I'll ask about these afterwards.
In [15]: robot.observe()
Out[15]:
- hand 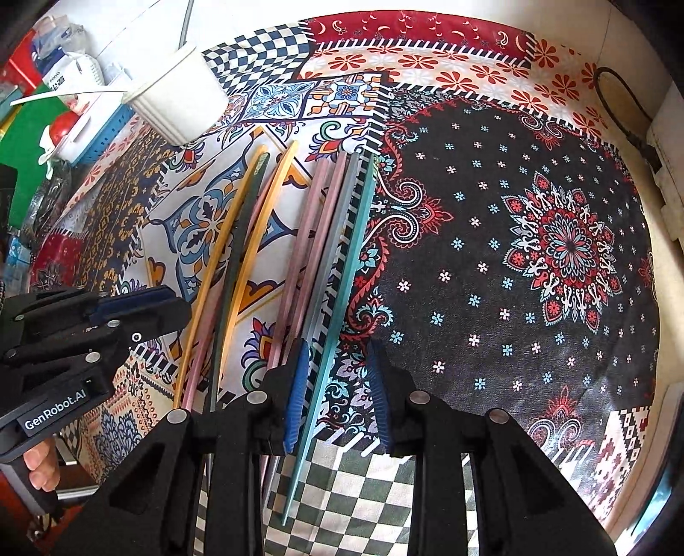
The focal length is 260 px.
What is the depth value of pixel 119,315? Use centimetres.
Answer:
9.7 cm
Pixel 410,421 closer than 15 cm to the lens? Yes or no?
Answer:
yes
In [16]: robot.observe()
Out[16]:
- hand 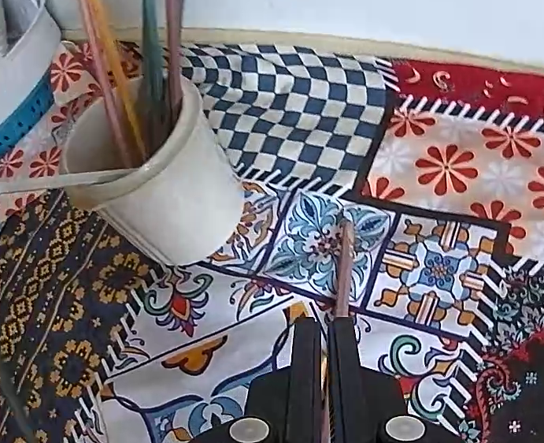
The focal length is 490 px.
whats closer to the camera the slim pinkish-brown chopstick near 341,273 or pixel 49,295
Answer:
the slim pinkish-brown chopstick near 341,273
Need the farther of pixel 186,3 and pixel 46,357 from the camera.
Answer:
pixel 186,3
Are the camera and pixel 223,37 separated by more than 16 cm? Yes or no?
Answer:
yes
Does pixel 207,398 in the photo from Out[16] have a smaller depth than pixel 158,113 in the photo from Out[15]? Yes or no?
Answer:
no
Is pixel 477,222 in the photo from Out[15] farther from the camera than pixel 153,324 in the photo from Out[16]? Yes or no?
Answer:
no
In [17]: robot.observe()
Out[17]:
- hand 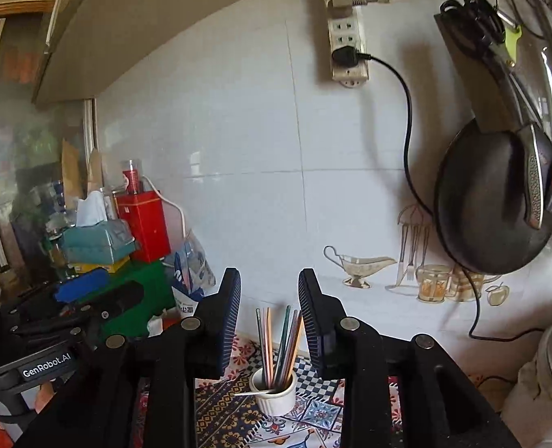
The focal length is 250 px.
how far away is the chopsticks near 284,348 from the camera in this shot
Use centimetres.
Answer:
47.0 cm
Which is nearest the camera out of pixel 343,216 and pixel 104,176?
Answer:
pixel 343,216
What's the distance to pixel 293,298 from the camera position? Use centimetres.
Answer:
53.0 cm
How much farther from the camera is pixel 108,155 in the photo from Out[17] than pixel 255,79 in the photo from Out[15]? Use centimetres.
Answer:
55.7 cm
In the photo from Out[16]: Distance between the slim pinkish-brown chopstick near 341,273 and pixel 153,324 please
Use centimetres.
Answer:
12.4 cm
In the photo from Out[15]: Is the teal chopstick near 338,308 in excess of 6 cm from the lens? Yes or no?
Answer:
yes
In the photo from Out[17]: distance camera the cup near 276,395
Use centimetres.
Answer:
38.8 cm
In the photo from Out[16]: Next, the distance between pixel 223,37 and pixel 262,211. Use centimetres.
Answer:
14.7 cm
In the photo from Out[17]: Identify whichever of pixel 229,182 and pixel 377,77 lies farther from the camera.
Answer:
pixel 229,182
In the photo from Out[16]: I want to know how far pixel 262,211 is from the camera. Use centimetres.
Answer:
32.0 cm
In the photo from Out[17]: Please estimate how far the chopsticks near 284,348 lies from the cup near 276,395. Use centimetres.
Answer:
10.6 cm
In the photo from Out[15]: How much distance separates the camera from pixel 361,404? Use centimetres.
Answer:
12.2 cm
